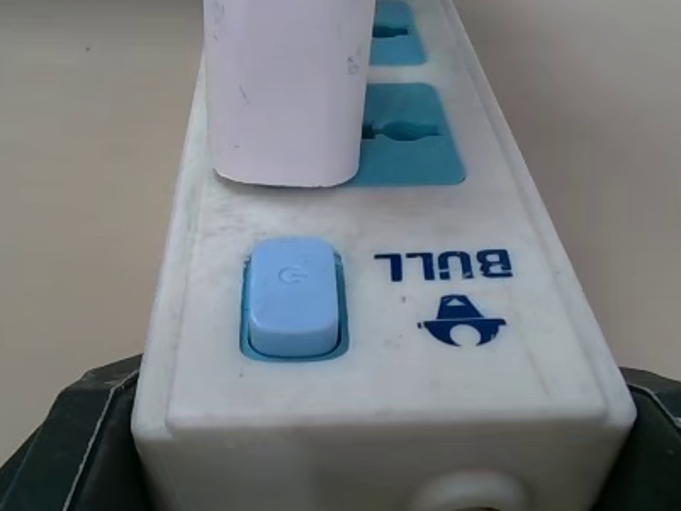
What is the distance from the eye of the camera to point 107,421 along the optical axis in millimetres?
69

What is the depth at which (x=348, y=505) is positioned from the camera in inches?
2.98

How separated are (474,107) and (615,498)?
0.07m

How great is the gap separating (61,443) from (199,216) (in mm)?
38

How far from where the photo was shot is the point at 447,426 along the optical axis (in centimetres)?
7.0

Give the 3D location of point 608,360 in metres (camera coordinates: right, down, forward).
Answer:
(0.031, 0.012, 0.078)

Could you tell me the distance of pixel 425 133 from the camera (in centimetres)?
11.2

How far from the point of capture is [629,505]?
7.4cm

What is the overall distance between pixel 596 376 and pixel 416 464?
0.89 inches

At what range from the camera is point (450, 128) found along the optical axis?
111 millimetres

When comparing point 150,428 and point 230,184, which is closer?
point 150,428

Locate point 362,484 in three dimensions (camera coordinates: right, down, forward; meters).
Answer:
(0.002, 0.026, 0.073)

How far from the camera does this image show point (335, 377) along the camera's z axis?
0.238ft

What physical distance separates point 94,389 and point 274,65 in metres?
0.05

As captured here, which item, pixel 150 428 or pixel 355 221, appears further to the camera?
pixel 355 221

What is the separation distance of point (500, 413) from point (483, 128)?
56mm

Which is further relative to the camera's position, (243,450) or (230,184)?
(230,184)

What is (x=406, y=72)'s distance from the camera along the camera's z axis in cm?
12.6

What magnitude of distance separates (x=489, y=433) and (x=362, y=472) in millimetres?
14

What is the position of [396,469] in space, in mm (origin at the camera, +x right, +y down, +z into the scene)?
(6, 24, 72)

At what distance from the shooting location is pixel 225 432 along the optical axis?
6.8cm
